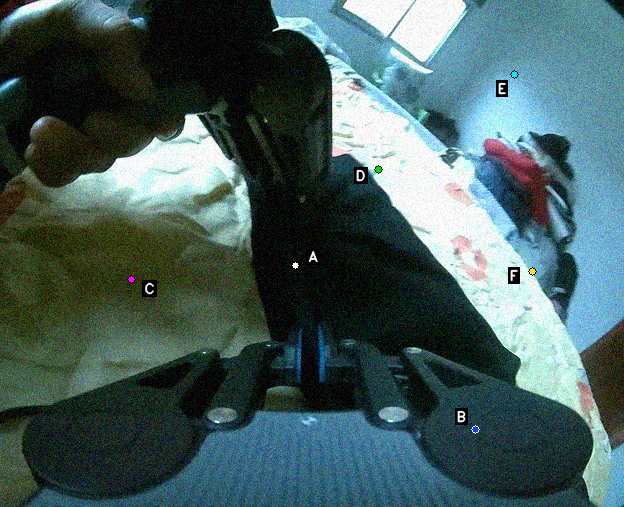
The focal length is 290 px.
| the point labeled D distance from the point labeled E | 2905 millimeters |
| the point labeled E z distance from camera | 1857 millimeters |
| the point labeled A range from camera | 169 millimeters |
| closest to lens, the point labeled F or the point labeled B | The point labeled B |
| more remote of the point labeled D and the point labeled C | The point labeled D |
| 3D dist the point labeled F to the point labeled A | 1949 millimeters |
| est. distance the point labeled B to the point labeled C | 155 millimeters |
